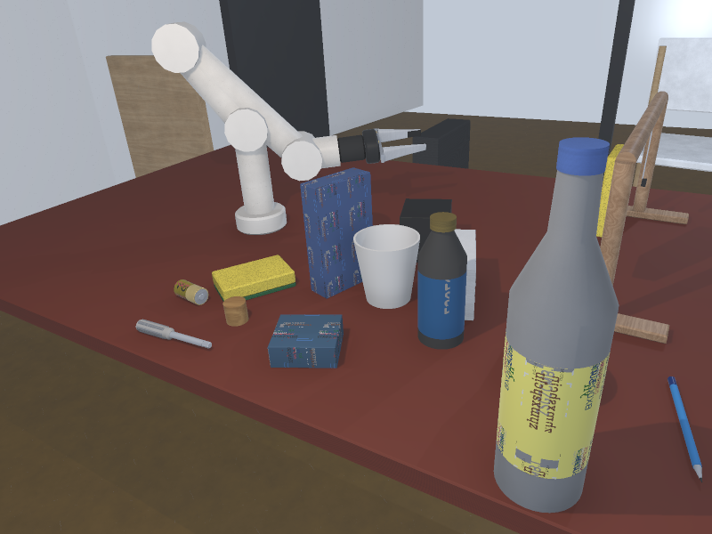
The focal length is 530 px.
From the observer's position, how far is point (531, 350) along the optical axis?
0.38 m

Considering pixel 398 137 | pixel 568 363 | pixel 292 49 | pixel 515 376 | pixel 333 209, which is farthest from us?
pixel 292 49

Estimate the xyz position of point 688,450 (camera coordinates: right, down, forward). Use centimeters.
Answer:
(30.6, 16.9, 48.9)

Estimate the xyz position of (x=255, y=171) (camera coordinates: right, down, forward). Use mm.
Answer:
(-183, -174, 969)

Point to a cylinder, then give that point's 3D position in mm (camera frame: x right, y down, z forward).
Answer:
(236, 311), at (-162, 59, 717)

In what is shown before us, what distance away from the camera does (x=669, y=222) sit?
954 mm

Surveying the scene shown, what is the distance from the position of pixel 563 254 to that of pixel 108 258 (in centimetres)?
83.0

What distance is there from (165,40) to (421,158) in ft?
4.17

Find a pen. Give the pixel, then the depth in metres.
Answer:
(685, 427), 0.510 metres

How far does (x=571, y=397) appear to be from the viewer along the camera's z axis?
388 mm

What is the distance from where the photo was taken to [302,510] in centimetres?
125.7

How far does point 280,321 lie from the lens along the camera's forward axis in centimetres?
67.4

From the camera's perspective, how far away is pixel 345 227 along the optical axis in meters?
0.76

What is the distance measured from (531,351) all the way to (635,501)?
187 millimetres

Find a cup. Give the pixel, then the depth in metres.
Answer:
(389,265), 0.703 metres

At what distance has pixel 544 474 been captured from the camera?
0.42 metres

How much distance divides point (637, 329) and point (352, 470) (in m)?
0.90

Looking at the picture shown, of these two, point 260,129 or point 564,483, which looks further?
point 260,129

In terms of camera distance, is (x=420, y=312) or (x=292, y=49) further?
(x=292, y=49)

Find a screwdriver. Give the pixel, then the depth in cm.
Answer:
[168, 333], 69.8 cm

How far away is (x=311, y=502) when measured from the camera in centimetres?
127.5
